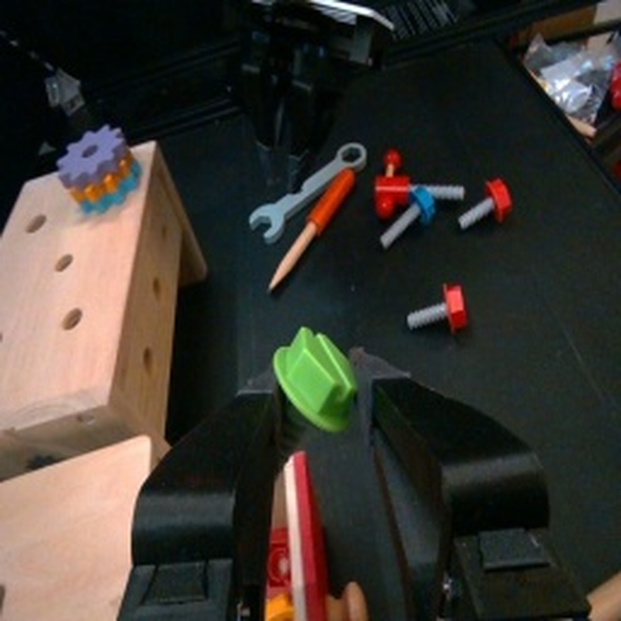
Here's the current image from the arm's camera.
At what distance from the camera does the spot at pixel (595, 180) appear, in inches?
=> roughly 15.2 inches
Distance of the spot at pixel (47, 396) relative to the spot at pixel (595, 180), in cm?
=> roughly 48.9 centimetres
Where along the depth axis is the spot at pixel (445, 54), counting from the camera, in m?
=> roughly 0.555 metres
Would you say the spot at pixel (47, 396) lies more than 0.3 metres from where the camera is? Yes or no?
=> no
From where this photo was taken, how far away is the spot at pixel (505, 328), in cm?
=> roughly 32.3 centimetres
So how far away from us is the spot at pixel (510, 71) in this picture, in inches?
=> roughly 19.9 inches
